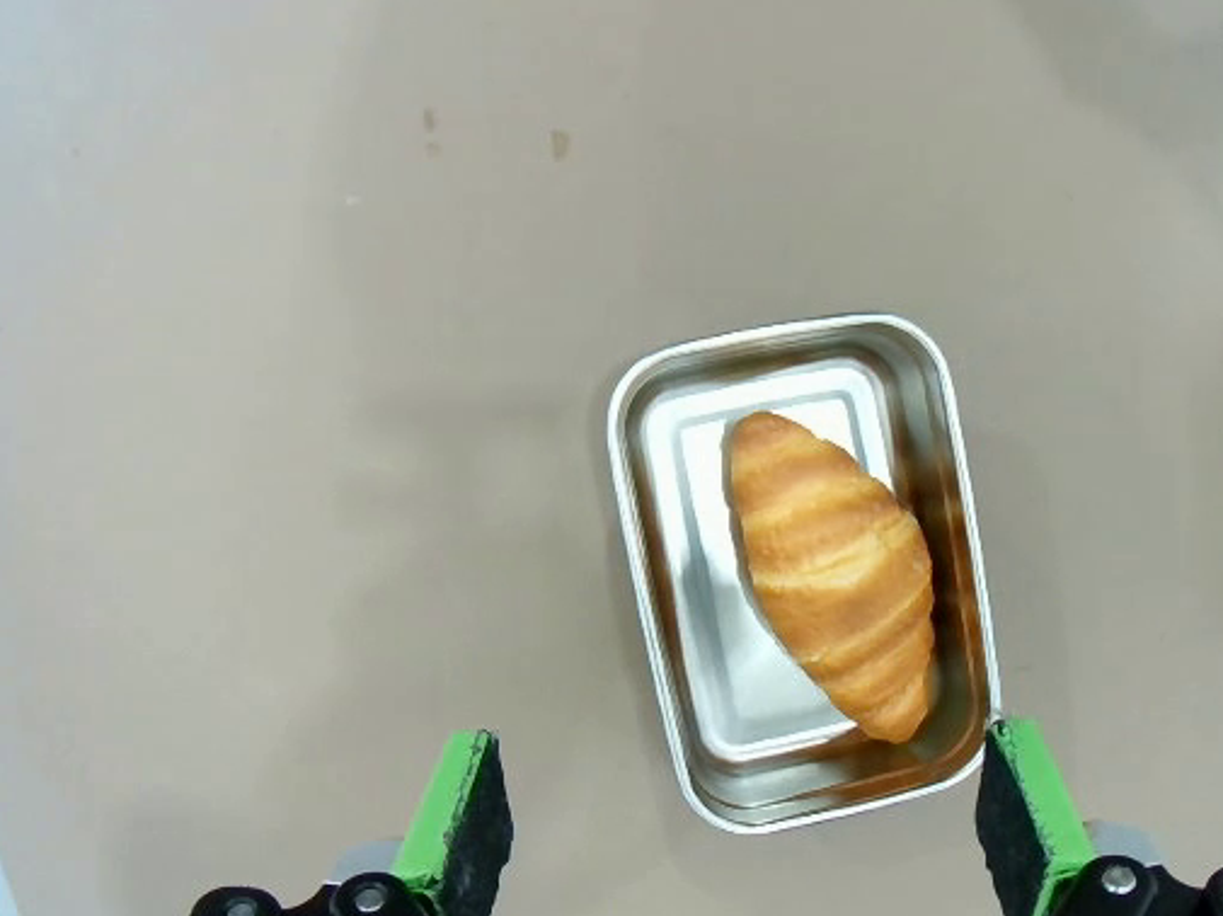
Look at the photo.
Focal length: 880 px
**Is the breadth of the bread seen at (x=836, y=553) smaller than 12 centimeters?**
yes

